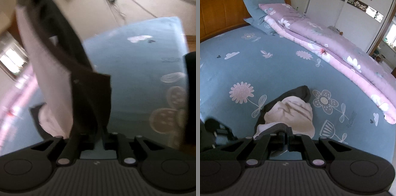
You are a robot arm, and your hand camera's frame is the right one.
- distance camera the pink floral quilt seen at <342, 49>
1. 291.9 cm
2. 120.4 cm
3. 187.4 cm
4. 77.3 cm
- 4
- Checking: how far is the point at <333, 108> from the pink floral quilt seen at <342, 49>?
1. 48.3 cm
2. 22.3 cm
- 1
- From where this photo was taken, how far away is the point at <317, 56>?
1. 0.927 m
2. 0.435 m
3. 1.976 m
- 1
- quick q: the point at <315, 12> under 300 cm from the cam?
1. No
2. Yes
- 2
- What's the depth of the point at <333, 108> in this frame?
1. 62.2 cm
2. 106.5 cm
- 1
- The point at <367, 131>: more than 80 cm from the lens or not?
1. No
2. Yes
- 1
